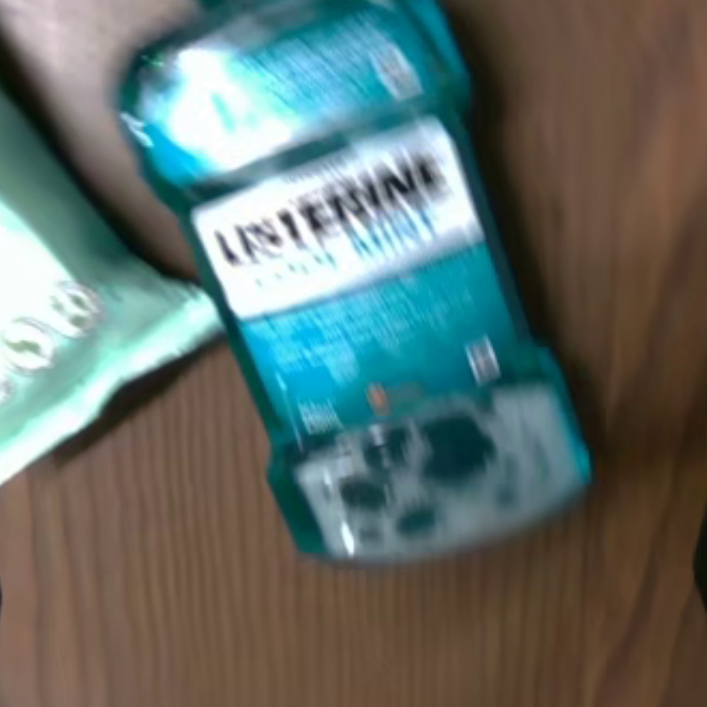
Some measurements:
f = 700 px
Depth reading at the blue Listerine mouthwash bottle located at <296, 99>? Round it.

Estimated at 6 inches.

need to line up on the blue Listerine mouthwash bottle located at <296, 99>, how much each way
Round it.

0 inches to the left and 2 inches up should do it.

